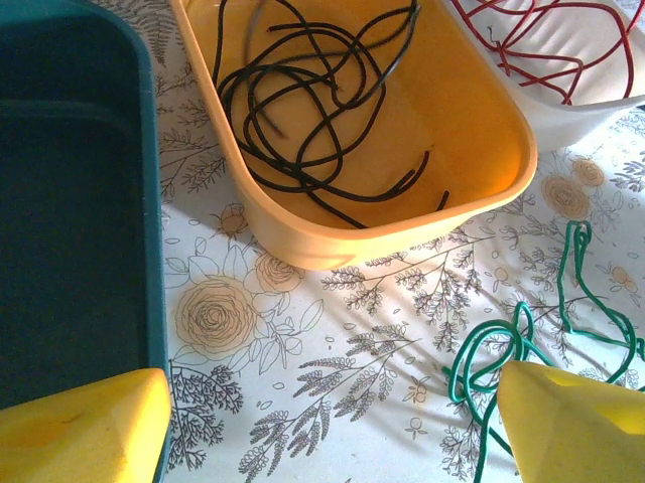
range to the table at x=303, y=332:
20.2 cm
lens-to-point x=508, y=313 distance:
23.4 cm
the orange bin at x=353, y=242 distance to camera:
16.1 cm
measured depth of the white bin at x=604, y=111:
23.8 cm
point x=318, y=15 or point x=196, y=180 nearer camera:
point x=196, y=180
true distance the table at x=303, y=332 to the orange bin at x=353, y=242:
6.6 cm
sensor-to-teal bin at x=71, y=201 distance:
20.1 cm
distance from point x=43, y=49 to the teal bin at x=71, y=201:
7.6 cm
